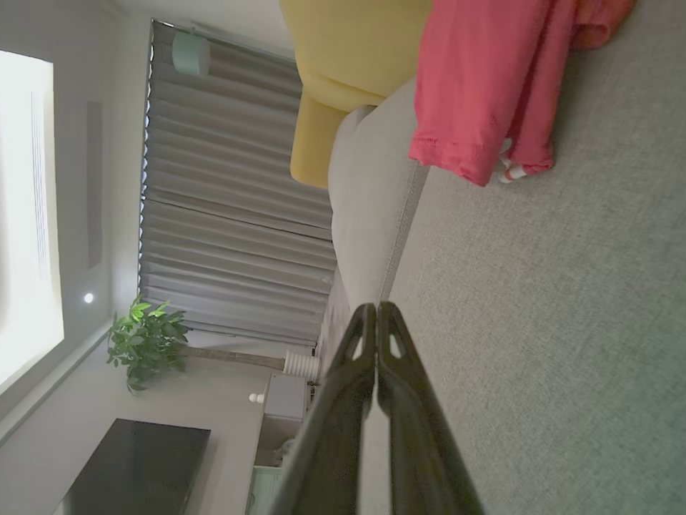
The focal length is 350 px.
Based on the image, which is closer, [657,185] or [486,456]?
[657,185]

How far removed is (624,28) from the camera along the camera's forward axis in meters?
0.148

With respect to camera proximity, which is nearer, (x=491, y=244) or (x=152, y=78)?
(x=491, y=244)

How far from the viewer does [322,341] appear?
3.854m

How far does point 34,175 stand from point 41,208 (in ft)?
0.805

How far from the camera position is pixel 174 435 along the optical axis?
2.708m

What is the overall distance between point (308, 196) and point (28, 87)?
7.229 ft

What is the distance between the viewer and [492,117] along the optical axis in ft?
0.581

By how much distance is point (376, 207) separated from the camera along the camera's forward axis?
2.248 ft

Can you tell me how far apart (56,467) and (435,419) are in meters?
3.299

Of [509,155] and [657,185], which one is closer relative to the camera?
[657,185]

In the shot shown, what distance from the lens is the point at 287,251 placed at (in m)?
3.918

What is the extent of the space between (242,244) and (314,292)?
93.6 centimetres

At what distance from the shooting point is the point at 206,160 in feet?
11.762

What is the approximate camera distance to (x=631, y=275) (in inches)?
4.71

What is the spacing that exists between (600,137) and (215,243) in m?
3.987

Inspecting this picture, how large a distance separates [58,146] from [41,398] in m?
1.947

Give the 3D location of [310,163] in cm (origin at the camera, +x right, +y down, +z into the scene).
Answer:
(-24.5, -72.2, 282.5)

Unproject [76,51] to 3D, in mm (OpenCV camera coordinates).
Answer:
(-1936, -1492, 2754)

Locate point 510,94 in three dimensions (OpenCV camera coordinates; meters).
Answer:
(0.082, -0.080, 0.171)

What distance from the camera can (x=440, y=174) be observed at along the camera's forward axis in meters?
0.339

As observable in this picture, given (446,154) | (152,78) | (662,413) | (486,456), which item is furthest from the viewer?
(152,78)

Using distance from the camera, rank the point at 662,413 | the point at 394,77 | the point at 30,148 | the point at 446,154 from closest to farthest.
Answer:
1. the point at 662,413
2. the point at 446,154
3. the point at 394,77
4. the point at 30,148
